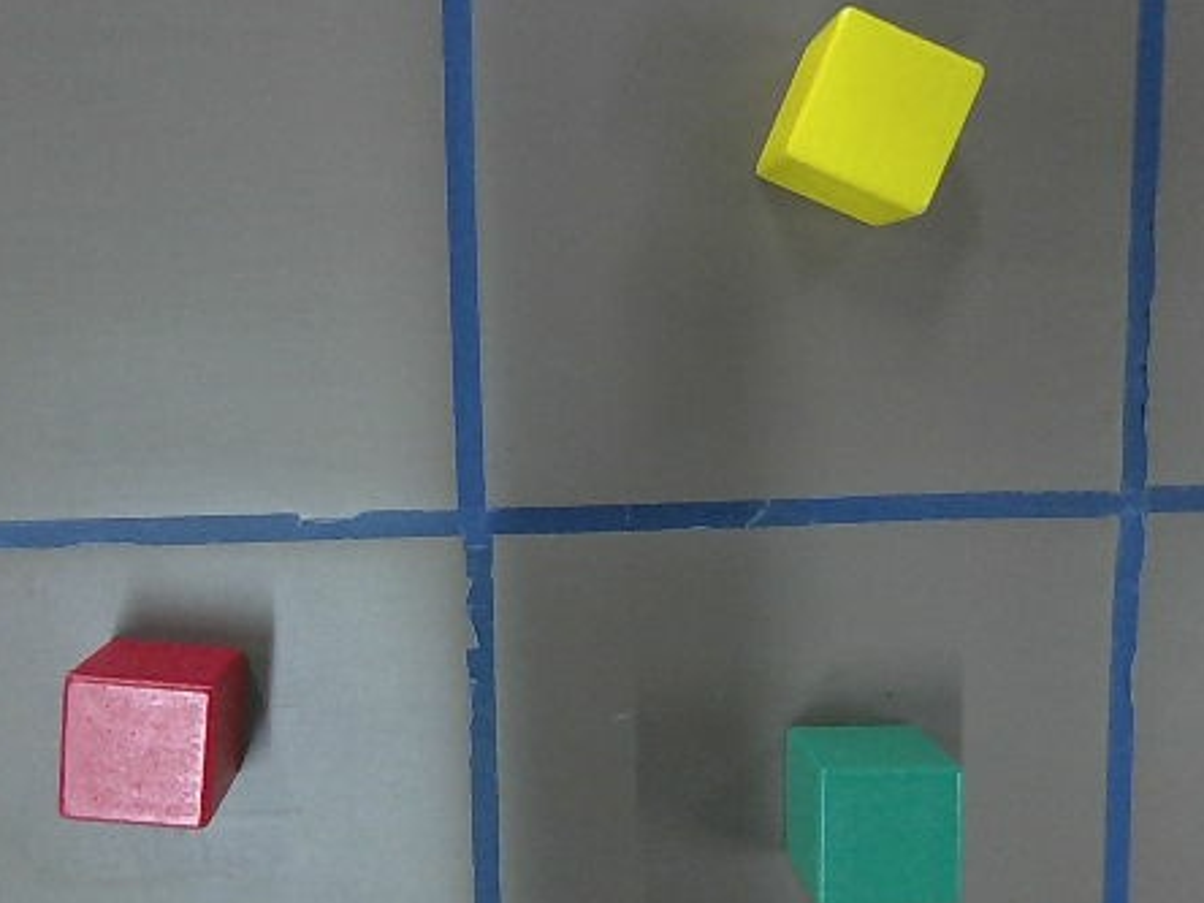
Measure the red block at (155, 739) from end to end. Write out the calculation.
Physical size ≈ 6.3 cm
Opposite edges: (149, 824), (162, 643)
Size in pixels = √((162 − 149)² + (824 − 643)²) = 181 px
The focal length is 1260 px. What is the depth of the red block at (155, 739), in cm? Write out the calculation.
Distance from the camera = focal length × physical size / size in pixels = 1260 × 6.3 / 181 = 43.9 cm
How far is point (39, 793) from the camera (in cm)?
45.7
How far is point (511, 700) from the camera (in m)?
0.46
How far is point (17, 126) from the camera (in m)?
0.43
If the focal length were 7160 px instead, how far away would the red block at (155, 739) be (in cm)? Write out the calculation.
Distance from the camera = focal length × physical size / size in pixels = 7160 × 6.3 / 181 = 249.2 cm
